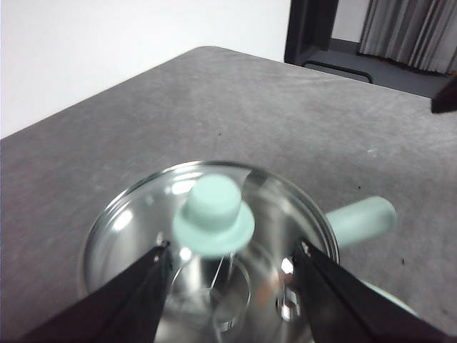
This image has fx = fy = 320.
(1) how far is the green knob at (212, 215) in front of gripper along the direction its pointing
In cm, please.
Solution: 5.5 cm
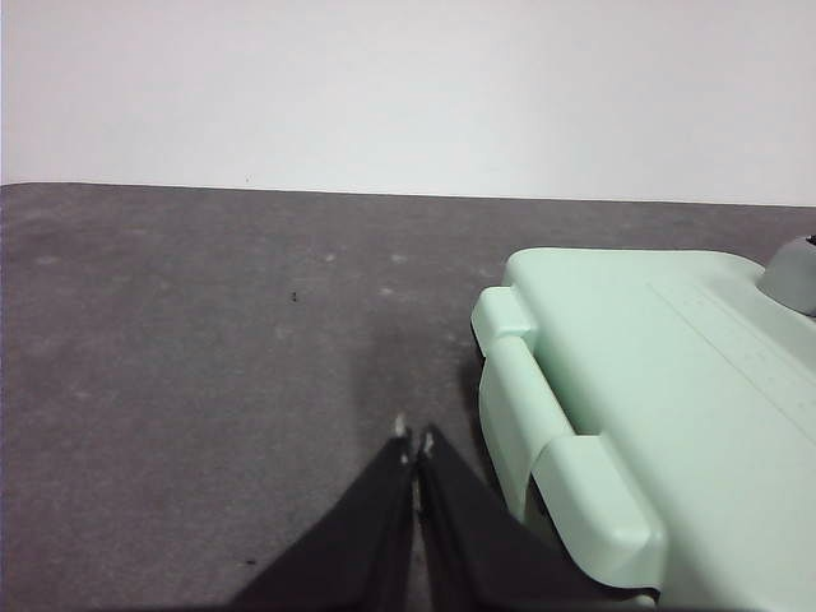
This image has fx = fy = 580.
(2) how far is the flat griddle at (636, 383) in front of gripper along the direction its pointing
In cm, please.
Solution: 10.6 cm
